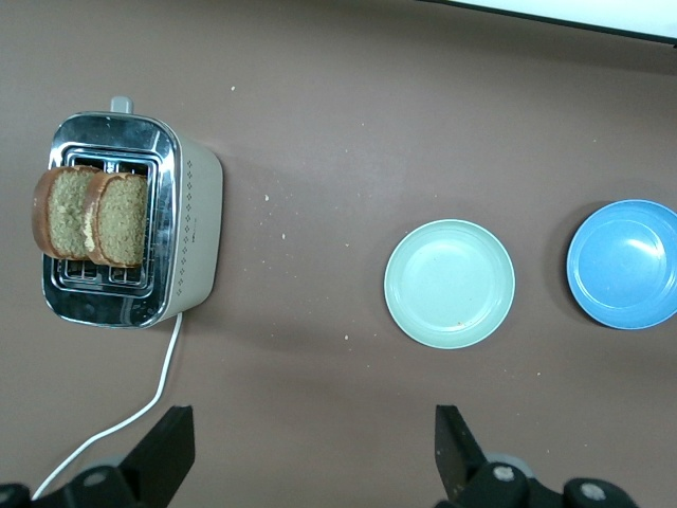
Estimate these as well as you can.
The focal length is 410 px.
The slice at pixel [59, 191] lies to the gripper's left.
The axial distance from the jaws to the slice at pixel [59, 191] is 280mm.
The vertical component of the slice at pixel [59, 191]'s offset from the gripper axis, in the wrist image, is 110mm up.
